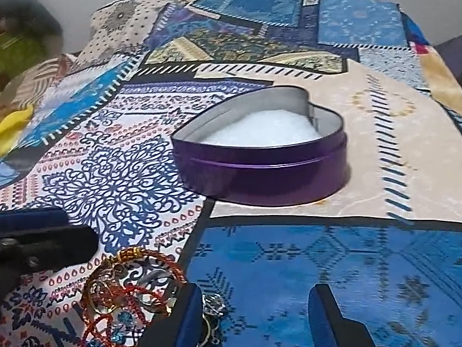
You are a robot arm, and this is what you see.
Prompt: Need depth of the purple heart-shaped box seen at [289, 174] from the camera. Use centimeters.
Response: 16.5 centimeters

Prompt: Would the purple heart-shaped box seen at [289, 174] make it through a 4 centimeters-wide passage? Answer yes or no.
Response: No

